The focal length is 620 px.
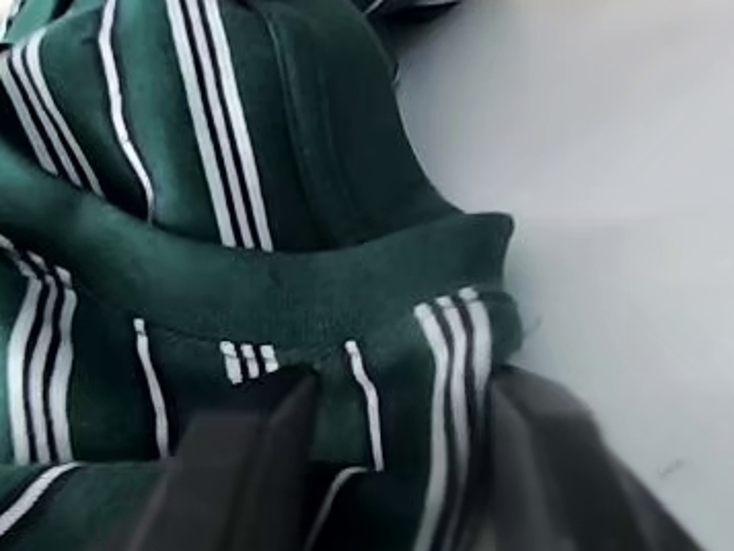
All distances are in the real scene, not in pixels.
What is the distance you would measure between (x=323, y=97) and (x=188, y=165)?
30 mm

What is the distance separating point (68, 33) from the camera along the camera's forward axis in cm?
12.8

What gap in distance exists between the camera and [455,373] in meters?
0.093

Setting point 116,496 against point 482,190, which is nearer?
point 116,496

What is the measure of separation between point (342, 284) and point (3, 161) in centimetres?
7.1

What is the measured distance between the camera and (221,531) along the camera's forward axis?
6.0 cm

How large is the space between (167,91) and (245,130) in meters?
0.017

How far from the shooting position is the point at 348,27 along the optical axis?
0.137m

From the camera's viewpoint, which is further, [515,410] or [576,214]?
[576,214]

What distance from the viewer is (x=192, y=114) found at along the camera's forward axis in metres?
0.123

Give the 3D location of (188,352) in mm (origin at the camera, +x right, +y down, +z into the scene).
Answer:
(-34, 15, 117)

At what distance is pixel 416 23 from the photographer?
20.8cm

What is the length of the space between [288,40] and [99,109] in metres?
0.040

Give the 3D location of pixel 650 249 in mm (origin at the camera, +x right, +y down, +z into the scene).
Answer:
(54, -5, 118)

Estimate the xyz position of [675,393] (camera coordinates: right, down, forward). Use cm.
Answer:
(5.2, 2.0, 10.2)

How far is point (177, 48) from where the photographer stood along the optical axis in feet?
0.407

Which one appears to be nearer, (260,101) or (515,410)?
(515,410)

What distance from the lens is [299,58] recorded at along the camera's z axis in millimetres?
126

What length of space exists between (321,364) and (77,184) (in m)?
0.063

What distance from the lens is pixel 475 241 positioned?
0.357ft

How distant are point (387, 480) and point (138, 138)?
81mm
